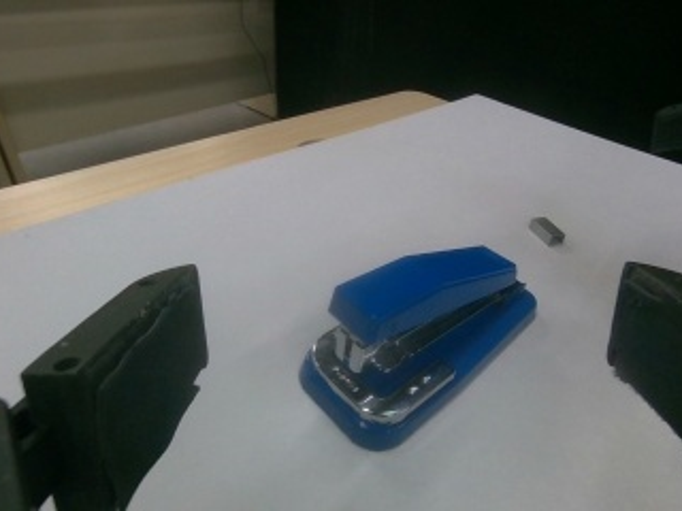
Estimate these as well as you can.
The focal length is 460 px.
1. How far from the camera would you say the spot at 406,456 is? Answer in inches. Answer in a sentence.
Along the camera's viewing axis, the spot at 406,456 is 7.3 inches out.
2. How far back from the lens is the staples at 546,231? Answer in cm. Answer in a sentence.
The z-distance from the camera to the staples at 546,231 is 32.1 centimeters.
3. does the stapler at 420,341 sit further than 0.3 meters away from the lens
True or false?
false
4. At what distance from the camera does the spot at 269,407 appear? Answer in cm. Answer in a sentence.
The spot at 269,407 has a depth from the camera of 20.0 centimeters.
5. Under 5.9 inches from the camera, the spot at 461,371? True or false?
false
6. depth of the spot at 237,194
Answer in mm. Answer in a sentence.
The spot at 237,194 is at a depth of 339 millimeters.
